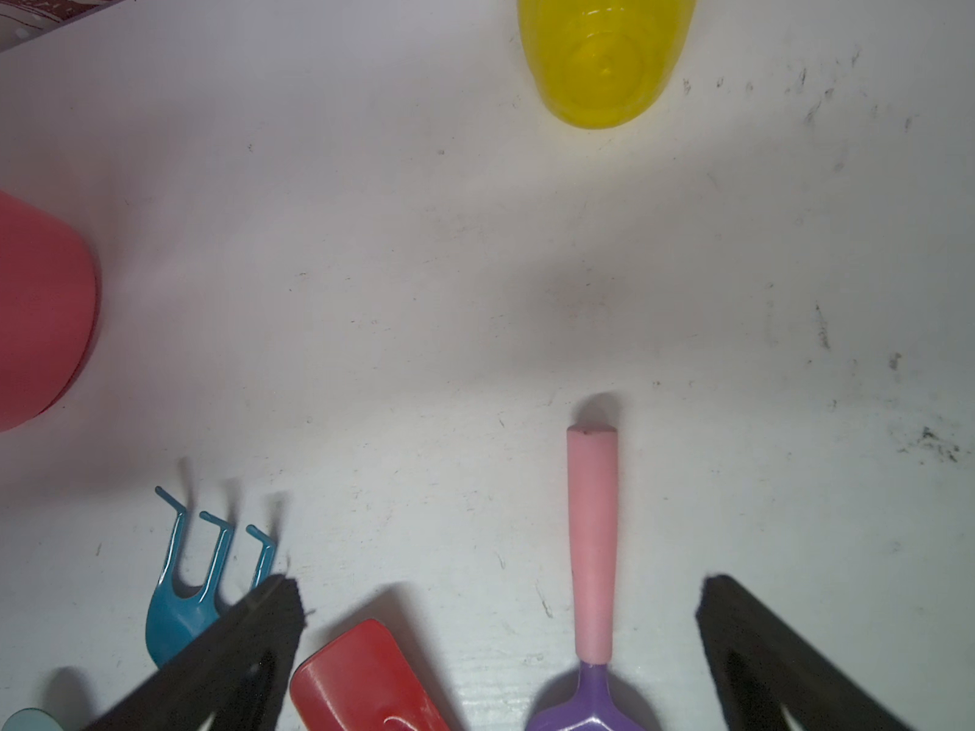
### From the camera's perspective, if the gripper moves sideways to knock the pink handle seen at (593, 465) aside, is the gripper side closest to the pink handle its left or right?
right

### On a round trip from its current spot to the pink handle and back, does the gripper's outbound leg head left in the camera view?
no

